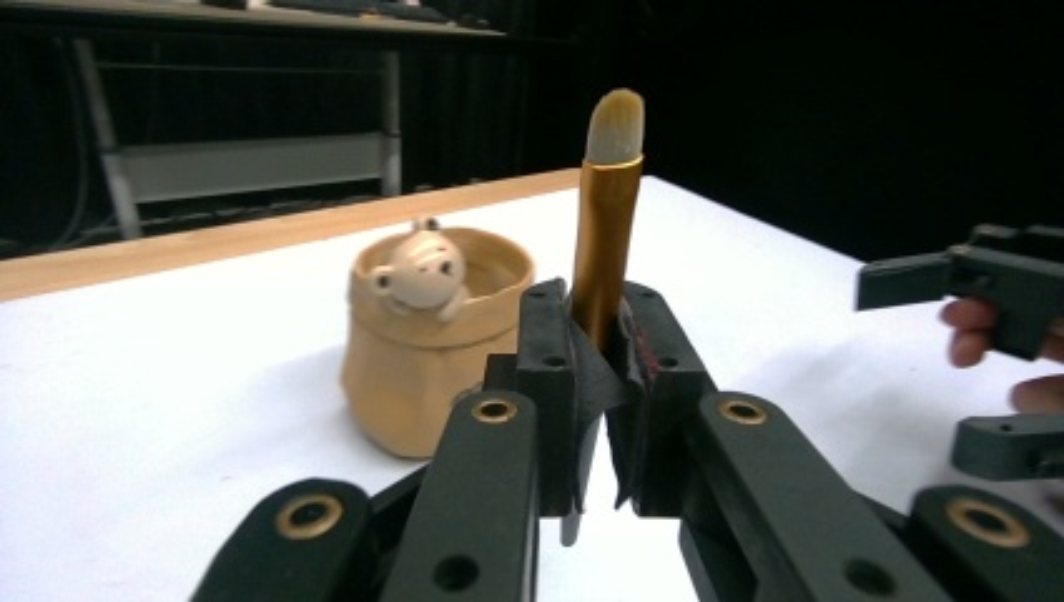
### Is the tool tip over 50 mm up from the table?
yep

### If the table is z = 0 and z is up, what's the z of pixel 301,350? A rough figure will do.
0 mm

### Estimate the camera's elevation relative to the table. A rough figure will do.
187 mm

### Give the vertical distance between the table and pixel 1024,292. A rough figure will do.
99 mm

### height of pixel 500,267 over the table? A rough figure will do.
65 mm

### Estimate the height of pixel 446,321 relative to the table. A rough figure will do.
72 mm

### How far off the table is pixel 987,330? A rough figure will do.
72 mm

